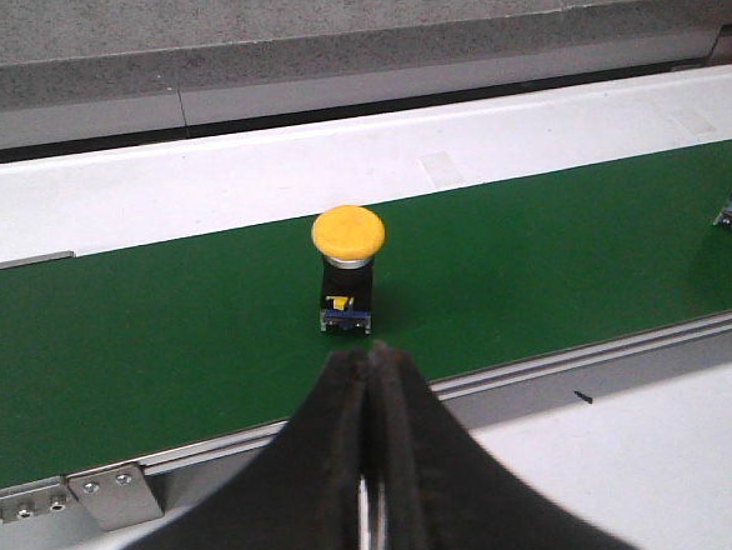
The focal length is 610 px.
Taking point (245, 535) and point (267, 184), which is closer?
point (245, 535)

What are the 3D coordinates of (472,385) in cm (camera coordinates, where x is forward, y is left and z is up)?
(35.6, -6.1, -6.3)

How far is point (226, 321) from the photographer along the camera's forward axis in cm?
36.9

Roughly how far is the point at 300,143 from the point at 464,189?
206mm

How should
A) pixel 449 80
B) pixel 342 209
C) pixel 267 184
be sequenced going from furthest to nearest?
1. pixel 449 80
2. pixel 267 184
3. pixel 342 209

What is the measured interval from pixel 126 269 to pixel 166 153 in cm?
21.4

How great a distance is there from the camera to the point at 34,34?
0.52 metres

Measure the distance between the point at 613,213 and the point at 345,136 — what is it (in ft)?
0.89

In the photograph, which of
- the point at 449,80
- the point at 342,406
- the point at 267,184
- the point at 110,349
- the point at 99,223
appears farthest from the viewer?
the point at 449,80

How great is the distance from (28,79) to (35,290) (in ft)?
0.73

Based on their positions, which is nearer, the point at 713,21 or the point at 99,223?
the point at 99,223

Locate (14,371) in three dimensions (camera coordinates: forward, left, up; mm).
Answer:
(344, 194, -53)

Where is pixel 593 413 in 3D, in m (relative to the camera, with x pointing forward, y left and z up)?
(0.413, -0.151, -0.091)

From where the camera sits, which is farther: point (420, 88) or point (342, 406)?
point (420, 88)

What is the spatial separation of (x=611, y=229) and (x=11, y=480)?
1.269ft

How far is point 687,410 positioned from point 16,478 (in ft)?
1.31

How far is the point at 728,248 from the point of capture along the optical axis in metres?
0.42

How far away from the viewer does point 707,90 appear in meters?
0.67

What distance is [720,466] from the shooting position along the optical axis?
389 millimetres

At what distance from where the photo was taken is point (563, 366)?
0.37 meters

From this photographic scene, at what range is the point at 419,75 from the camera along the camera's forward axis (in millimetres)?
607

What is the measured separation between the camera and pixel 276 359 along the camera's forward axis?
0.35 m

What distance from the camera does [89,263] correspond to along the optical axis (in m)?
0.40
